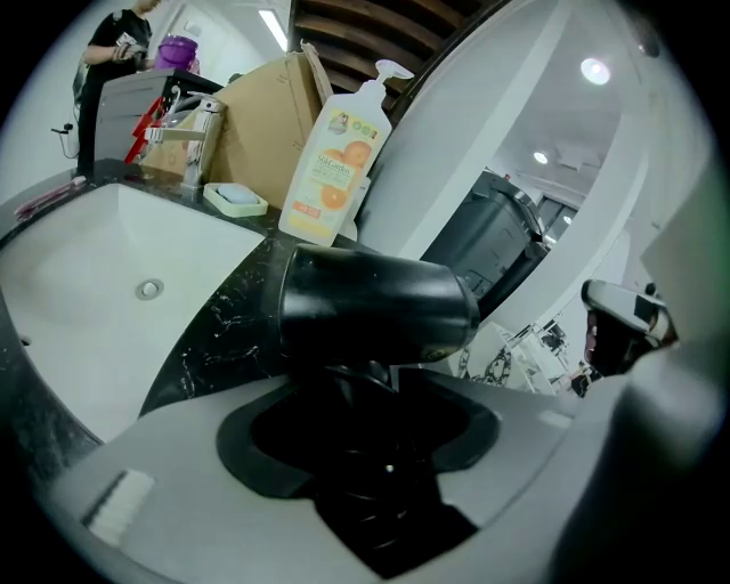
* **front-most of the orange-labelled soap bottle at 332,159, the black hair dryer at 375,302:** the black hair dryer
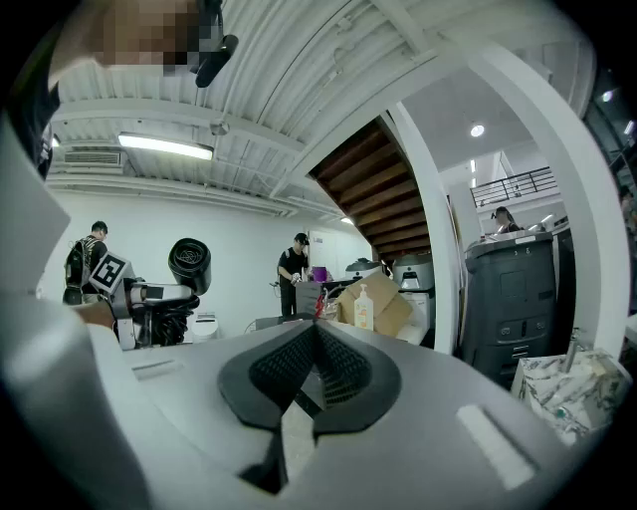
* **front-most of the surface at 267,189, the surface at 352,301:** the surface at 352,301
